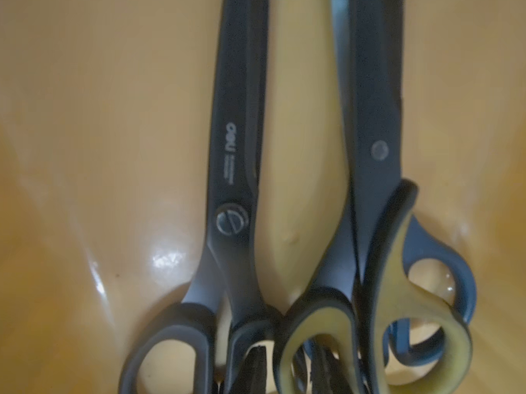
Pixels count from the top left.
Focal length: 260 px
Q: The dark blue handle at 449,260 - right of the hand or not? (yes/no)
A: Yes.
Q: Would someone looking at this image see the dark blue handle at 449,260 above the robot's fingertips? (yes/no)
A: Yes.
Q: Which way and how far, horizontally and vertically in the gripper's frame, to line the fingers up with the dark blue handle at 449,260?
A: Right: 0.057 metres, then up: 0.027 metres.
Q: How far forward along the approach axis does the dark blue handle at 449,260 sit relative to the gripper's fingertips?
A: ~0.015 metres.
